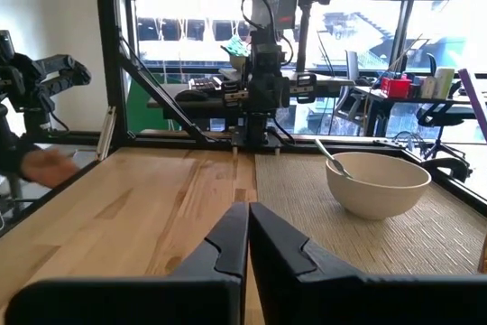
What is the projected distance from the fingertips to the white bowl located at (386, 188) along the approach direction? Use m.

0.270 meters

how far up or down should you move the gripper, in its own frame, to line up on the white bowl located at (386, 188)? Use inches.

down: 4.6 inches

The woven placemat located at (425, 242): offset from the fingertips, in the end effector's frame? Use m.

right: 0.273 meters, down: 0.190 meters and forward: 0.247 meters

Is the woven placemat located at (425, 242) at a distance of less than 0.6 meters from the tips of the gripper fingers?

yes

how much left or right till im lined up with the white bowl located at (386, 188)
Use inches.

right: 8.5 inches

